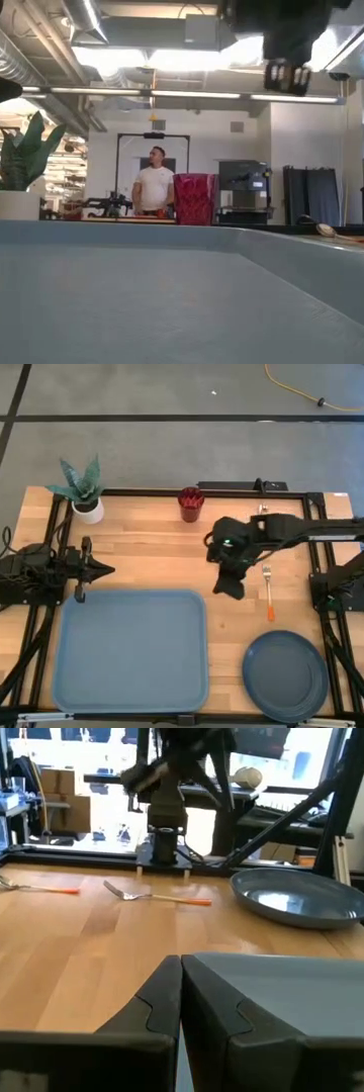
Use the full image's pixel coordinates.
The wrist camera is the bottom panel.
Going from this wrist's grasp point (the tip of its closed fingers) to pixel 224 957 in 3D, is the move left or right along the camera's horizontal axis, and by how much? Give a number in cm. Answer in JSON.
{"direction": "right", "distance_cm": 5.8}

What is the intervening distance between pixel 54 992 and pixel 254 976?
24.5 cm

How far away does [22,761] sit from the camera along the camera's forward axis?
2445mm

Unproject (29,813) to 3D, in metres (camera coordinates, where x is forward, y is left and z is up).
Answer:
(2.591, 1.260, 0.801)

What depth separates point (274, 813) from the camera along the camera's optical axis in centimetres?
119.8

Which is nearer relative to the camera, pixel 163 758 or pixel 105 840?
pixel 163 758

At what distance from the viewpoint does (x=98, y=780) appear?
10.315 feet

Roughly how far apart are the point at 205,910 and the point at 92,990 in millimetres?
295

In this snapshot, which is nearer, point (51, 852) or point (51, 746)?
point (51, 852)

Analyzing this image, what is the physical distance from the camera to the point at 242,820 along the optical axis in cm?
119.6

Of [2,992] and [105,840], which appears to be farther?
[105,840]

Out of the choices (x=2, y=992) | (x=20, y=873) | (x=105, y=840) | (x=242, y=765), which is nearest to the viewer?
(x=2, y=992)

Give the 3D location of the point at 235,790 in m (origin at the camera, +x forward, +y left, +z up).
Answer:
(1.246, -0.197, 0.445)

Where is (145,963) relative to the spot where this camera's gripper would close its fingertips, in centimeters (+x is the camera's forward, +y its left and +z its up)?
(31.7, 4.7, -5.1)

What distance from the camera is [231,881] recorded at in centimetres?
65.7

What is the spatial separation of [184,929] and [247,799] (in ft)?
2.691

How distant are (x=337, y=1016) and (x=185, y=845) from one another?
540 mm

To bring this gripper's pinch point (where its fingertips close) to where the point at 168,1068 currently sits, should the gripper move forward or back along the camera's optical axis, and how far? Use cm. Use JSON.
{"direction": "back", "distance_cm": 7.4}

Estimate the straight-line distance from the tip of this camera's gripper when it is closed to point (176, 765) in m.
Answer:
0.312

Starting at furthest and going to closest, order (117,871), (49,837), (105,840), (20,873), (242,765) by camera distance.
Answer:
(105,840) > (49,837) > (242,765) > (117,871) > (20,873)

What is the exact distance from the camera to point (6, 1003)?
32.9 cm

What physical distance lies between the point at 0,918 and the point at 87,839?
281.0 cm

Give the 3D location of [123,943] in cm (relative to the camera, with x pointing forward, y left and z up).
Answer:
(47.0, 8.5, -4.8)

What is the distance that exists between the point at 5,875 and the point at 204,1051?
705 mm

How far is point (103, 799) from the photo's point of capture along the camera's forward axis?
3.153 m

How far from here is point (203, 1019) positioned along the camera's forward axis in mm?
75

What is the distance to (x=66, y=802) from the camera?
2.963m
